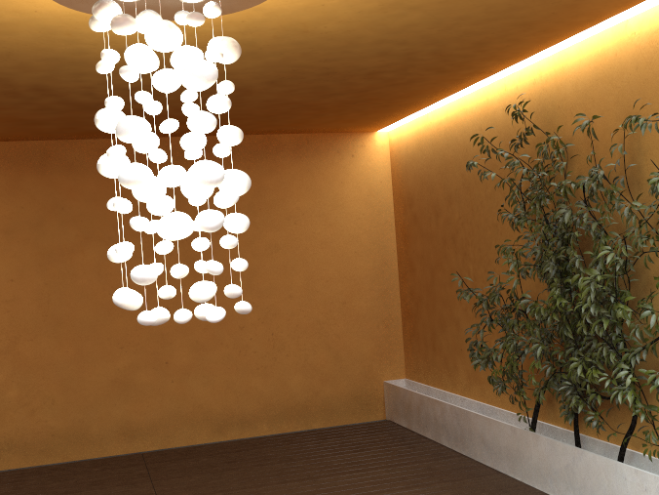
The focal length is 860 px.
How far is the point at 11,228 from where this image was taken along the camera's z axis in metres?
8.04

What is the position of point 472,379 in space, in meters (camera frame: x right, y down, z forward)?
(1.24, 1.15, 7.47)

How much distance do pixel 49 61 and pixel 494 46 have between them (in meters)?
2.75

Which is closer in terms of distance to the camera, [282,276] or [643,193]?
[643,193]

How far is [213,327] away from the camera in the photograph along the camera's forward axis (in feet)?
27.9

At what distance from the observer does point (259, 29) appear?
189 inches

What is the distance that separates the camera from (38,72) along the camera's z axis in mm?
5462

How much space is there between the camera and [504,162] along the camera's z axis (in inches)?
262

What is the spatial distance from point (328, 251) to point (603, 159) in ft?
12.8

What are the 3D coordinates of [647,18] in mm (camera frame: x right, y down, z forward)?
(1813, -1304, 4911)

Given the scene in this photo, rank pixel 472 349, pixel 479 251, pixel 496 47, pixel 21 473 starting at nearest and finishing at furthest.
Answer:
pixel 496 47 → pixel 472 349 → pixel 479 251 → pixel 21 473

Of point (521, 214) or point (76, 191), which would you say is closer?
point (521, 214)

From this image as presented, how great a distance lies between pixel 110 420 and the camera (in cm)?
822

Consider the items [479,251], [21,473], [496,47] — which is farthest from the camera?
[21,473]

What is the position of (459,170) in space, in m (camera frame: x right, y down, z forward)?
(1.12, -0.66, 7.45)

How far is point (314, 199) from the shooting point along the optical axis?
8.84m

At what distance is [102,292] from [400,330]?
3.03 meters

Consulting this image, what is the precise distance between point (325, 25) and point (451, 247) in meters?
3.34

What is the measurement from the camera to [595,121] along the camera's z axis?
5.47 meters

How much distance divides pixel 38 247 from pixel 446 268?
3.78 m

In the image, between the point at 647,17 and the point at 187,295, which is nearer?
the point at 647,17

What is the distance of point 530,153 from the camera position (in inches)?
247

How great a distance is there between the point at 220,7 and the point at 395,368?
589 centimetres
